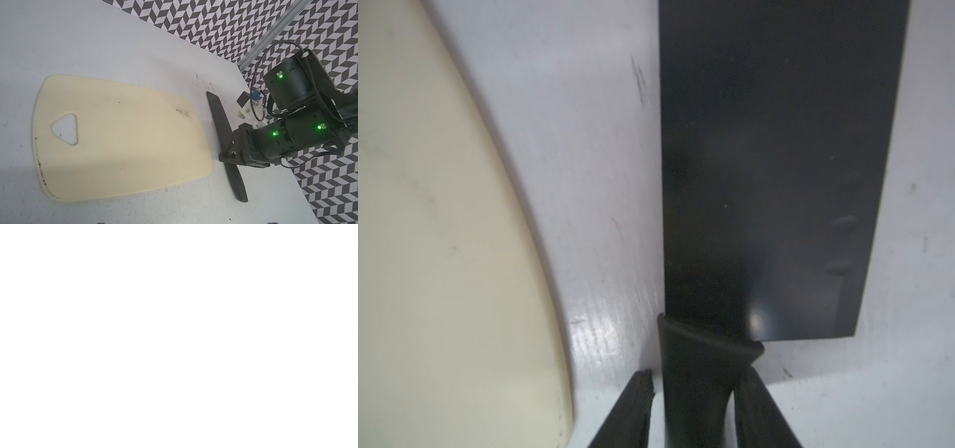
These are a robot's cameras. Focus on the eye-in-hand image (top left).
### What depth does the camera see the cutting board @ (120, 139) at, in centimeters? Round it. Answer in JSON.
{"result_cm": 26}

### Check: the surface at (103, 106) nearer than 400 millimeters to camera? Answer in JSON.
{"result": true}

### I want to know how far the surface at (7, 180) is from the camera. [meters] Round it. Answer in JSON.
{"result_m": 0.16}

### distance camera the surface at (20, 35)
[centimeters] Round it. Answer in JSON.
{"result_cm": 26}

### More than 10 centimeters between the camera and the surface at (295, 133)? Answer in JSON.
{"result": true}

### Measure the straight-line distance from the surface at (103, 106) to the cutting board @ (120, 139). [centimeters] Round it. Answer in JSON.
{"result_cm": 6}

